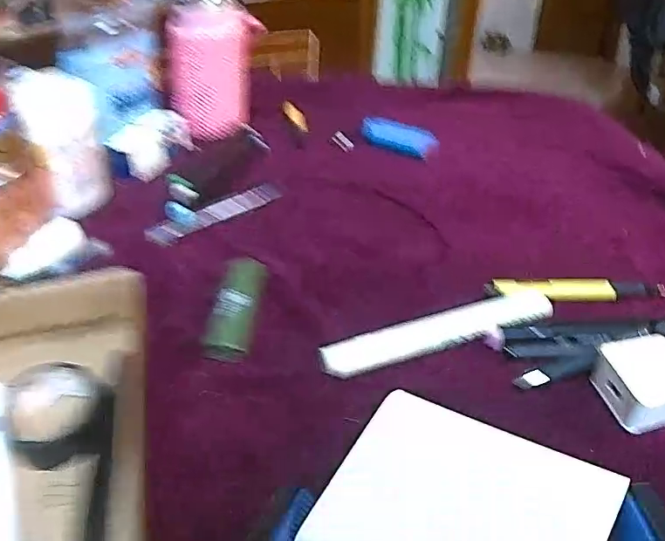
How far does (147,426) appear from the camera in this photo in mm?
256

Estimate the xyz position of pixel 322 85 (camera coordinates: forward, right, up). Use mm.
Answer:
(717, -24, 256)

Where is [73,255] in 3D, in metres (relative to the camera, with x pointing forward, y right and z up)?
(0.379, -0.201, 0.018)

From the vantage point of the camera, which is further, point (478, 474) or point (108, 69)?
point (108, 69)

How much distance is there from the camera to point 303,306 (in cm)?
33.1

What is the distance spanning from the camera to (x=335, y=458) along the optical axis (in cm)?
23.9

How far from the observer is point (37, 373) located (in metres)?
0.261

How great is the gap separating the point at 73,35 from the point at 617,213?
54.5cm

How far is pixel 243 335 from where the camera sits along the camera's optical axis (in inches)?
11.90

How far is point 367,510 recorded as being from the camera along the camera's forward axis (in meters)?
0.098

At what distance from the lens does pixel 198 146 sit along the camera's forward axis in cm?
53.8

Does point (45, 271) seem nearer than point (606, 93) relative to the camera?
Yes

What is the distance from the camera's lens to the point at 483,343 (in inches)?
11.80

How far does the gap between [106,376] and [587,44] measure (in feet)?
17.532

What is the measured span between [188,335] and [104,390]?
0.230ft

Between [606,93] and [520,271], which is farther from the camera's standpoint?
[606,93]

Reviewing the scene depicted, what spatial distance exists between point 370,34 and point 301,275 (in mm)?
1049

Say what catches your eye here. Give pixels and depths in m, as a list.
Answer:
- large charger [461,534]: 0.089 m
- black pens [592,342]: 0.283 m
- cardboard tray [33,320]: 0.299 m
- pink basket [208,67]: 0.521 m
- worktop [557,181]: 0.488 m
